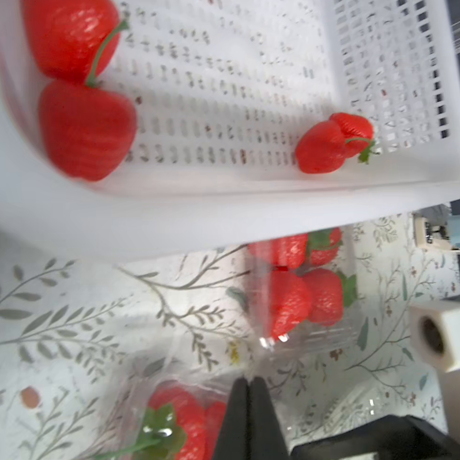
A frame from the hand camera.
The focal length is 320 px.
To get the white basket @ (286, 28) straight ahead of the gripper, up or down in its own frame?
Shift up.
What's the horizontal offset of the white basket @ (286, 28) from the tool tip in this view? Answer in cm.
From here, 3.7 centimetres right.
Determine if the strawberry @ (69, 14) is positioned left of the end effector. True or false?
True.
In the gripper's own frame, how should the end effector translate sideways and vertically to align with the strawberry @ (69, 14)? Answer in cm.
Move 7.7 centimetres left and 9.8 centimetres up.
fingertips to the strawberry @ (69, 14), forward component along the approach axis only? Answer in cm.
Still 9.8 centimetres.
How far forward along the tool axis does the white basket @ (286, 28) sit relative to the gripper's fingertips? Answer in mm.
About 275 millimetres, forward only.
